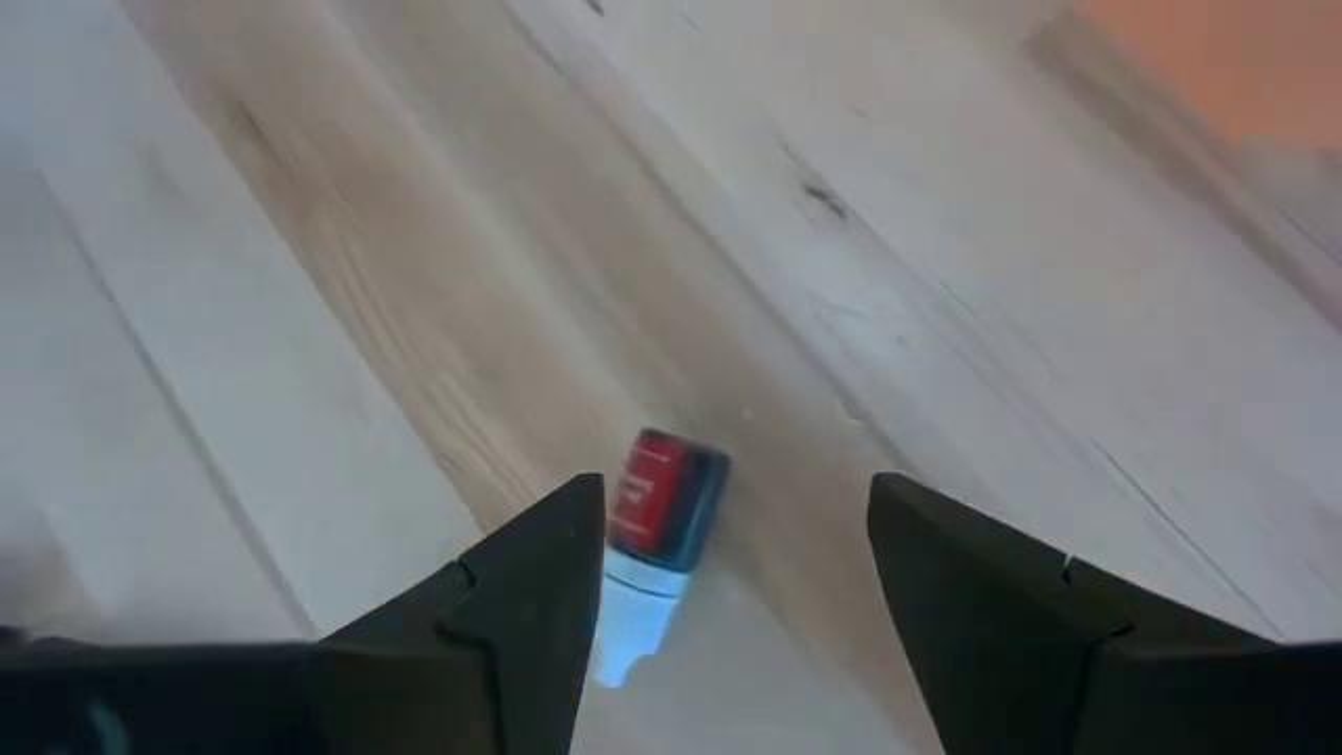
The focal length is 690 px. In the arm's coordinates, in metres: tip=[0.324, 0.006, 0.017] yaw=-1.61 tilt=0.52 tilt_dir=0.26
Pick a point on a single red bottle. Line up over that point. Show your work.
Single red bottle: pixel (657, 516)
Going straight down, the gripper lands at: (749, 493)
Offset right in the picture ≈ -0.016 m
Offset up in the picture ≈ -0.005 m
Picture right, in the arm's axes = (cos(yaw), sin(yaw)) = (cos(-1.61), sin(-1.61)) = (-0.039, -0.999)
Picture up, in the arm's axes = (-sin(yaw), cos(yaw)) = (0.999, -0.039)
Move = offset right × picture right + offset up × picture up = -0.016 × (-0.039, -0.999) + (-0.005) × (0.999, -0.039) = (-0.004, 0.016) m
New position = tip + move = (0.324, 0.006) + (-0.004, 0.016) = (0.320, 0.022) m
Distance to move = √((-0.004)² + 0.016²) = 0.016 m
Lined up before moving (within 0.02 m)? 0.016 < 0.02, so yes
